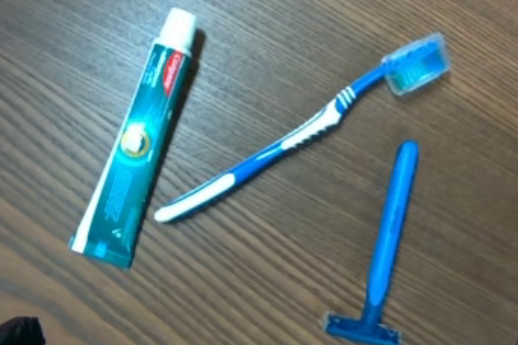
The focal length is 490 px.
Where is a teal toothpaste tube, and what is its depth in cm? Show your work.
Pixel: (105, 238)
Endpoints: (98, 260), (181, 11)
Apparent size = √((181 − 98)² + (260 − 11)²) = 262 px
True size ≈ 14.4 cm
Distance = focal length × true size ÷ apparent size = 490 × 14.4 ÷ 262 = 26.9 cm
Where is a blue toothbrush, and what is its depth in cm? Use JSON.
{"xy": [418, 62], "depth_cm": 27.4}
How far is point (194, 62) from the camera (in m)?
0.285
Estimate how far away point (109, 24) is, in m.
0.286
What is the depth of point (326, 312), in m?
0.274
